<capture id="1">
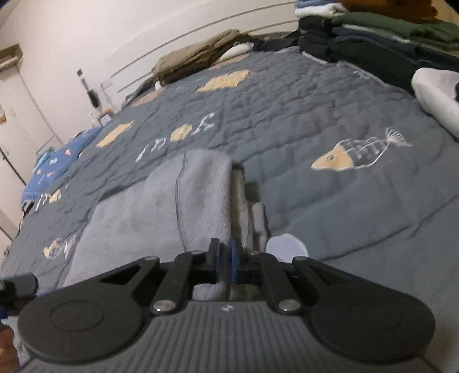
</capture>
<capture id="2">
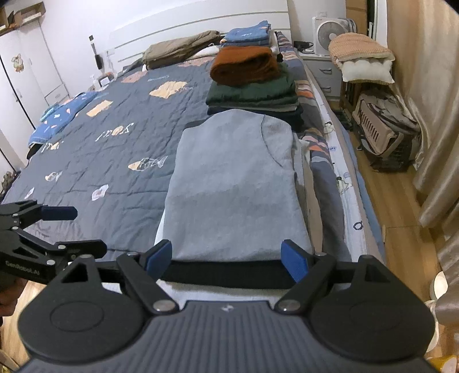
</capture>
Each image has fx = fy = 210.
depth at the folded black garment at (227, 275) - 29 centimetres.
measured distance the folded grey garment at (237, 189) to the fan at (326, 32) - 161 centimetres.
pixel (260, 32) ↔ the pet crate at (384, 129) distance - 77 centimetres.
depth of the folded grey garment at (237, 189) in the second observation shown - 30 centimetres.
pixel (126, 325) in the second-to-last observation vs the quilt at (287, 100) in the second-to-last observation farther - The quilt at (287, 100) in the second-to-last observation.
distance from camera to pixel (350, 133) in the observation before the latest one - 25 centimetres.
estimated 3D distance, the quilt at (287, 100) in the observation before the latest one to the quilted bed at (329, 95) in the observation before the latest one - 9 centimetres.
